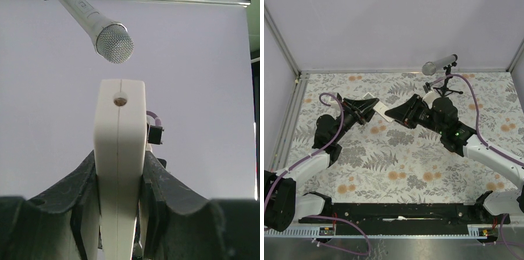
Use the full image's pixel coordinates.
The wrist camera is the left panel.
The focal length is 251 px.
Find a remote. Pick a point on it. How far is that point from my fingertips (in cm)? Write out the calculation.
Where the fingertips would meet: at (123, 154), depth ≈ 14.9 cm
Remote: at (120, 149), depth ≈ 9.8 cm
Ahead = object depth - fingertip depth = 9.8 - 14.9 = -5.1 cm
Right of the fingertips ≈ 0.0 cm
Down from the fingertips ≈ -0.8 cm
Distance = √(ahead² + right² + down²) = √((-5.1)² + 0.0² + (-0.8)²) = 5.2 cm
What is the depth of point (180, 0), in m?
0.872
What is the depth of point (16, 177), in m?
0.796
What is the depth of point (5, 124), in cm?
78.9
